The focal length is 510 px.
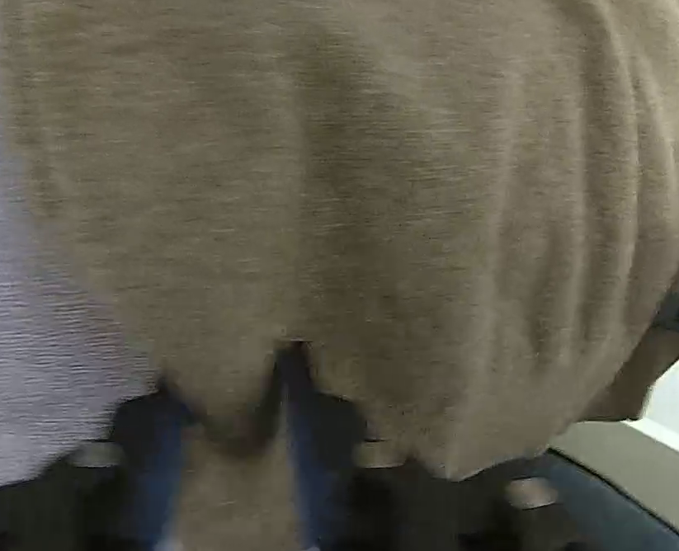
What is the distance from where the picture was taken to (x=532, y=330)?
180 mm

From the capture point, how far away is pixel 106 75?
0.096m

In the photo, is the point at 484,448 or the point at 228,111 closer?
the point at 228,111

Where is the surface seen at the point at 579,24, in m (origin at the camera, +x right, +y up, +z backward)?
(0.099, 0.092, -0.167)

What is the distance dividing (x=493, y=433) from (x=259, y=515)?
3.71 inches

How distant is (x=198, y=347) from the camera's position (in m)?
0.116

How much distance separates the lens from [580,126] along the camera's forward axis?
0.174m

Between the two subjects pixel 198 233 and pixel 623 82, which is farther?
pixel 623 82

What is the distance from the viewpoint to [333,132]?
121 mm

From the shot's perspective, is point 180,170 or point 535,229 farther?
point 535,229

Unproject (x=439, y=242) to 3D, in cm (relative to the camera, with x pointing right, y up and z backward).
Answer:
(2.8, 0.9, -14.0)

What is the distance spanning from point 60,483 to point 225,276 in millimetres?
62

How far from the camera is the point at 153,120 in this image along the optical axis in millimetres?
103

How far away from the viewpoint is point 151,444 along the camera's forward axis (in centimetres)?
8.3

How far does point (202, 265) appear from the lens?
0.373 feet

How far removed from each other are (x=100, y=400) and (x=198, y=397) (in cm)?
2.6

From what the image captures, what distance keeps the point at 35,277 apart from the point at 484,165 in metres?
0.124

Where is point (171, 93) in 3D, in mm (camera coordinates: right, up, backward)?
(-36, 40, -103)

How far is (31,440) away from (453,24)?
16.4 cm

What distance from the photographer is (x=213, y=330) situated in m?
0.117

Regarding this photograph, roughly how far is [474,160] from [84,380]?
4.73 inches
